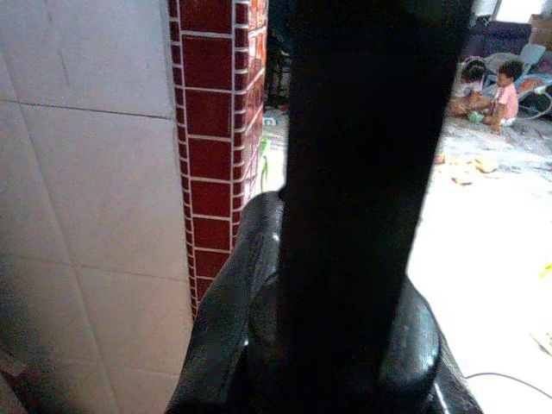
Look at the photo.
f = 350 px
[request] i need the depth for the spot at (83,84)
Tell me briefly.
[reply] The camera sees the spot at (83,84) at a depth of 361 millimetres.
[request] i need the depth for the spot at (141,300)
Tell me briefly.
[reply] The camera sees the spot at (141,300) at a depth of 527 millimetres.
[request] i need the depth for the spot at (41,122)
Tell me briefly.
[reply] The camera sees the spot at (41,122) at a depth of 390 millimetres.
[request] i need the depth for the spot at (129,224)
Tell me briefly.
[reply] The camera sees the spot at (129,224) at a depth of 453 millimetres.
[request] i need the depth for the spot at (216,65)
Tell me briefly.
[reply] The camera sees the spot at (216,65) at a depth of 334 millimetres.
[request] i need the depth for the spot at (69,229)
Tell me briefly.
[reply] The camera sees the spot at (69,229) at a depth of 472 millimetres.
